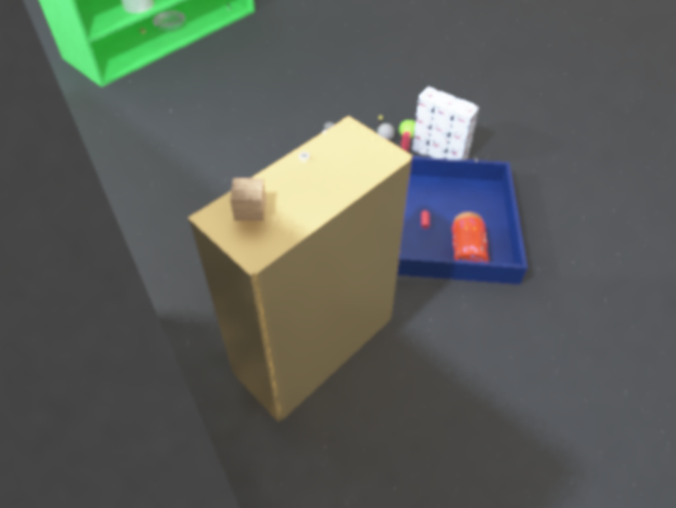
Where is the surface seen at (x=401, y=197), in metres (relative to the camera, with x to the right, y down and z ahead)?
(0.124, -0.109, 1.095)

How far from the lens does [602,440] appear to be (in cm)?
128.2

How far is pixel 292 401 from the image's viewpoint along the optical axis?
1294 mm

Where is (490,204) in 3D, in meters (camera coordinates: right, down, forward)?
(0.459, -0.150, 1.705)

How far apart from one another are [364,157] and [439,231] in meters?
0.665

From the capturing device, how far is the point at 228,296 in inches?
40.51

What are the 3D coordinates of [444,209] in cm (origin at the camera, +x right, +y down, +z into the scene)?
(31.8, -13.3, 169.2)

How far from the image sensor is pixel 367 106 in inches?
78.92

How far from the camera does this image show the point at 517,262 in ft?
5.044

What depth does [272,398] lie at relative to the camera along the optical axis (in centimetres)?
121.9

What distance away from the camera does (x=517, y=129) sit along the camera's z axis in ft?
6.313

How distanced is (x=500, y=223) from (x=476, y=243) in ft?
0.663

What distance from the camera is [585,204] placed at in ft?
5.610

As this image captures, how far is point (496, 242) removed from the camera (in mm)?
1617

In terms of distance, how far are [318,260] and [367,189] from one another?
151 millimetres

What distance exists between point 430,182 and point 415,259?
1.218ft
